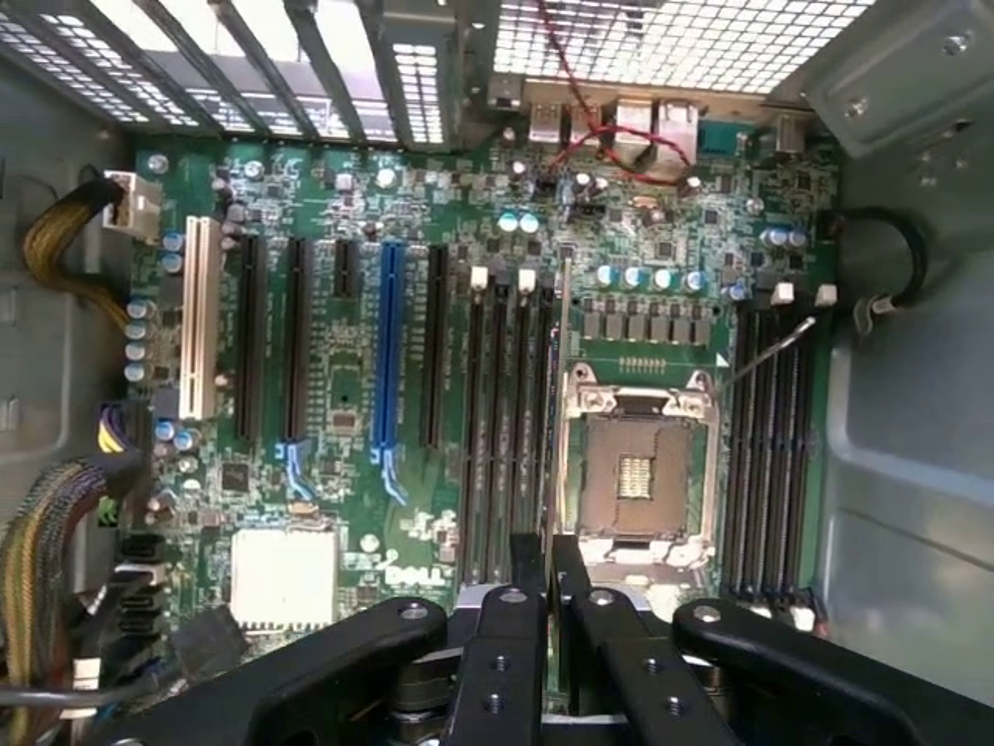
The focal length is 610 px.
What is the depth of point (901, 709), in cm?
7.6
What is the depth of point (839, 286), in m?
0.286
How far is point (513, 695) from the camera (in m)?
0.078
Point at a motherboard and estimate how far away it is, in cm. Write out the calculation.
Pixel: (406, 361)
Edge pixels: (132, 396), (823, 375)
Size in pixels = sqrt((823 - 132)^2 + (396 - 375)^2) = 691 px
True size: about 31.9 cm
Depth = focal length * true size / size in pixels = 610 * 31.9 / 691 = 28.2 cm
